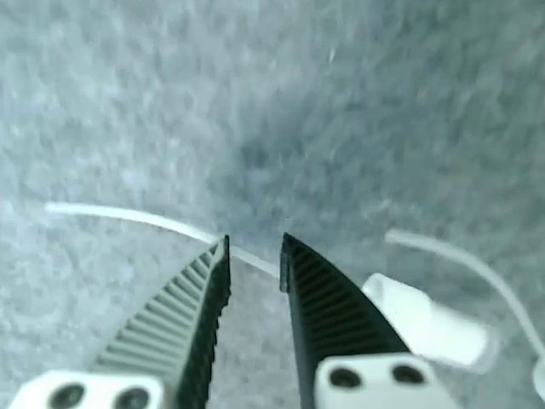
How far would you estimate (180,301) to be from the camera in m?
0.101

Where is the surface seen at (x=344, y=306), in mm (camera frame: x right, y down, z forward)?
(19, 26, 99)

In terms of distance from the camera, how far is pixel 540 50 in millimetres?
107

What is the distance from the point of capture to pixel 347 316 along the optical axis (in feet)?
0.316

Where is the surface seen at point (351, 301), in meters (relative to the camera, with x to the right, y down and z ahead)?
(0.021, 0.025, 0.101)

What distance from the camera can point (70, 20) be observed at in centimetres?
10.3

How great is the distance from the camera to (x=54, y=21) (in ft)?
0.337

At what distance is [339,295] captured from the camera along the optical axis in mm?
103

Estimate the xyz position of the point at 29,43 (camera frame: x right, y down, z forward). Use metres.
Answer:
(-0.066, -0.045, 0.105)

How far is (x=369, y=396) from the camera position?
0.071 m

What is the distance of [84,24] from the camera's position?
10.3 cm

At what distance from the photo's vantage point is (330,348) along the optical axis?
0.288 feet
